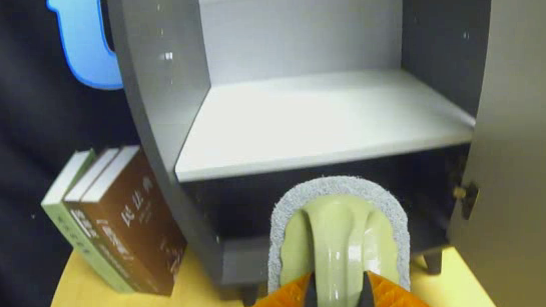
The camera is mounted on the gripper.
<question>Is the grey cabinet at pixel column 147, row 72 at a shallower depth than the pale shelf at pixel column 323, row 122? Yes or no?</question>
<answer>yes</answer>
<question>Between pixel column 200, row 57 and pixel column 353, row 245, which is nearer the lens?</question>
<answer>pixel column 353, row 245</answer>
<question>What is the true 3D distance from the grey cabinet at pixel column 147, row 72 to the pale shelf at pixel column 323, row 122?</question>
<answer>217 mm</answer>
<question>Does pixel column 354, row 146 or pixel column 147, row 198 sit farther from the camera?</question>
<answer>pixel column 147, row 198</answer>
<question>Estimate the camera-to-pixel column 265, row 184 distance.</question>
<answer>624 mm</answer>
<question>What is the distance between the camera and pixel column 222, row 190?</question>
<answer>569 mm</answer>
